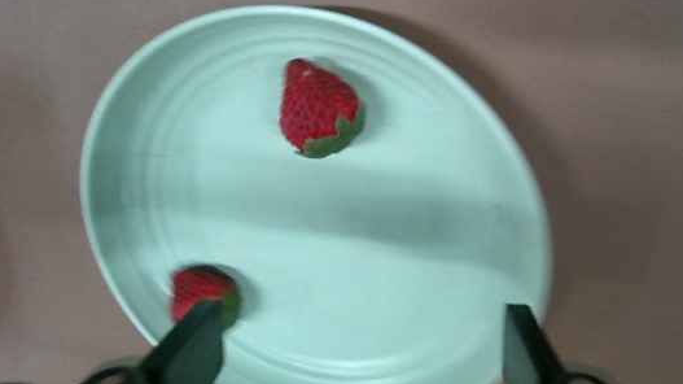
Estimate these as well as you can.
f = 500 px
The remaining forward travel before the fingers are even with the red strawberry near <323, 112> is 2.2 centimetres.
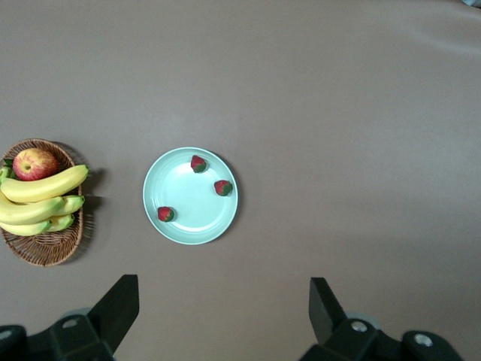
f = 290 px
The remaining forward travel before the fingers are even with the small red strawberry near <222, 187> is 40.7 centimetres.
